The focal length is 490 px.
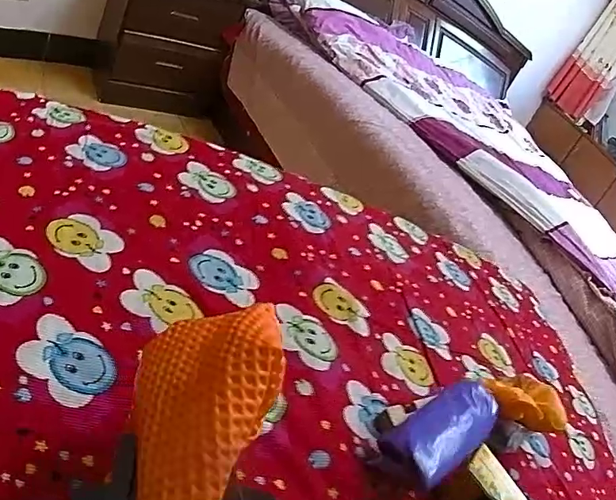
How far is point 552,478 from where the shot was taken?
10.73 inches

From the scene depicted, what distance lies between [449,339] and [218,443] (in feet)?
0.880

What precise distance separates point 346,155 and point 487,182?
13.63 inches

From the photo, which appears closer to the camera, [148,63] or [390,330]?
[390,330]

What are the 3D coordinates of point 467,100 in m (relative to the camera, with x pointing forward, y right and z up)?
(1.962, 0.708, 0.647)

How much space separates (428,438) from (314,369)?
0.066 meters

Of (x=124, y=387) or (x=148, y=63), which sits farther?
(x=148, y=63)

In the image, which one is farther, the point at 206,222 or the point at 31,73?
the point at 31,73

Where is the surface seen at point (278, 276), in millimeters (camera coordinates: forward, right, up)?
(273, -16, -15)

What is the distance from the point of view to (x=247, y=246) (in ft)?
0.921

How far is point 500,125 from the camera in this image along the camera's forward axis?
6.521 feet

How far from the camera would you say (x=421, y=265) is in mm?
382

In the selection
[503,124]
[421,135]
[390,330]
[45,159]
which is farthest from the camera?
[503,124]

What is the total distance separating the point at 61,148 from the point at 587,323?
0.932 m

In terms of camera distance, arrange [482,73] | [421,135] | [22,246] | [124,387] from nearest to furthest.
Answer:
[124,387], [22,246], [421,135], [482,73]

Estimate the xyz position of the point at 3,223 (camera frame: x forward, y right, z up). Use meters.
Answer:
(0.199, -0.142, 0.017)

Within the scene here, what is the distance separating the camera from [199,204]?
288 millimetres

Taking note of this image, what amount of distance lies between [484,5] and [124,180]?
2705 millimetres

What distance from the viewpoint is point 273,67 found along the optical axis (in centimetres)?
142.2

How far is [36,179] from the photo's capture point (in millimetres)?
235

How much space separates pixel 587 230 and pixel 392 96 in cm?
79.2

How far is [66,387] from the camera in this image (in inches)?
6.14

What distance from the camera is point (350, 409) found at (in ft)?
0.735
